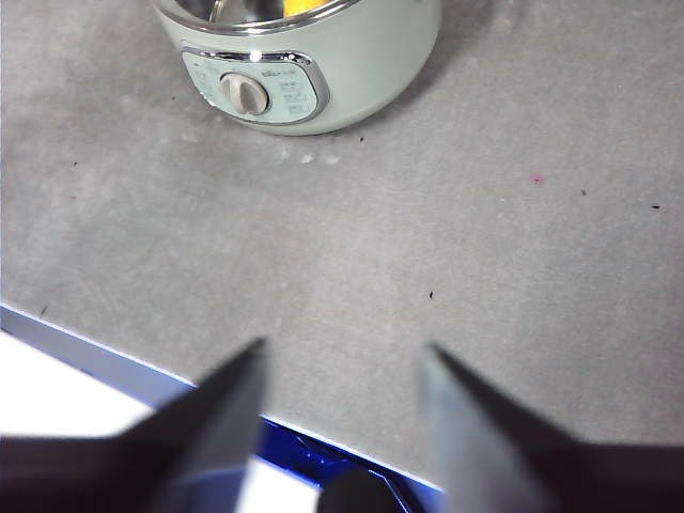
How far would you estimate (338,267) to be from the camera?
15.90 inches

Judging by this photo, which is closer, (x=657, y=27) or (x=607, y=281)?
(x=607, y=281)

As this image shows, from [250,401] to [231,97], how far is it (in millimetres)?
325

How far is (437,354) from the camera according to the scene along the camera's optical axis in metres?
0.36

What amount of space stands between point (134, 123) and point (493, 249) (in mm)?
384

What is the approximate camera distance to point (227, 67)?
362 millimetres

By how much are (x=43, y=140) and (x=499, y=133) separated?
1.542ft

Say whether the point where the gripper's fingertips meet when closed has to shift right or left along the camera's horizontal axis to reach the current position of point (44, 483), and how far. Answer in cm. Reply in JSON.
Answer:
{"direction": "left", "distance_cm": 3.3}

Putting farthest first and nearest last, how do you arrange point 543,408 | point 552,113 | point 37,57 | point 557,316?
point 37,57 > point 552,113 > point 557,316 > point 543,408

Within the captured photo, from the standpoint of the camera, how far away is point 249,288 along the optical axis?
41.1 centimetres

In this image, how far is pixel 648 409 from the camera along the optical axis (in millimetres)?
323

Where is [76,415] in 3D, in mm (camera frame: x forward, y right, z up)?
(398, -225, -132)

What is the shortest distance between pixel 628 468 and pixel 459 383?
4.7cm

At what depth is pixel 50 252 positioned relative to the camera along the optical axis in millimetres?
460

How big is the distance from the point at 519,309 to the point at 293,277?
0.18 meters

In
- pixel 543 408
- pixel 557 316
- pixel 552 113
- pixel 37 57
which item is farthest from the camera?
pixel 37 57

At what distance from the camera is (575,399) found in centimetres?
33.4

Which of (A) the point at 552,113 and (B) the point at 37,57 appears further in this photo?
(B) the point at 37,57

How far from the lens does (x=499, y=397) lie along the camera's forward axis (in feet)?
0.32

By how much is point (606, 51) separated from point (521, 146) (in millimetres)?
126

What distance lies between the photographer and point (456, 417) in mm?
98

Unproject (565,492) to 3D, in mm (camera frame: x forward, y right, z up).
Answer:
(62, 28, -31)

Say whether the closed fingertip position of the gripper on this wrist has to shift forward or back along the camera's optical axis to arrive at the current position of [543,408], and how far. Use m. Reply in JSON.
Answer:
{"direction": "forward", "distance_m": 0.201}

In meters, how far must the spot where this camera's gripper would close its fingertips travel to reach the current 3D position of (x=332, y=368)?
0.25

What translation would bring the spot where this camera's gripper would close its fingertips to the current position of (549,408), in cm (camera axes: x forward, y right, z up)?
(20.1, 13.8, -8.1)

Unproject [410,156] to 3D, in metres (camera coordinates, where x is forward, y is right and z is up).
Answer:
(0.432, 0.054, 0.088)

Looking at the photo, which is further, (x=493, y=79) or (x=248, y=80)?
(x=493, y=79)
